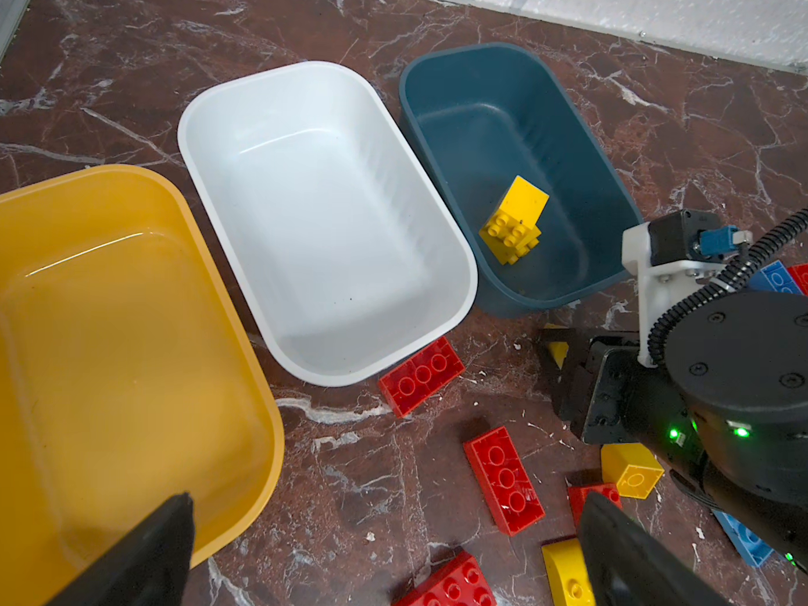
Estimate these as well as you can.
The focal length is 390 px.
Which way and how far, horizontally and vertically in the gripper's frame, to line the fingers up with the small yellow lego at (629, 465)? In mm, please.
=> Right by 192 mm, then down by 158 mm
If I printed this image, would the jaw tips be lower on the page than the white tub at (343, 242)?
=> Yes
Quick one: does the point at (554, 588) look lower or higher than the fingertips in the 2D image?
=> Lower
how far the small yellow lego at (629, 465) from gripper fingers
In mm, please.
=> About 291 mm
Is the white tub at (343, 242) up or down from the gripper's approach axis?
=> Down
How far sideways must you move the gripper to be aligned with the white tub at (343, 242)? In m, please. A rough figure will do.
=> Left by 0.03 m
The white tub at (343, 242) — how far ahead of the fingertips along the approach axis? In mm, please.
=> About 274 mm
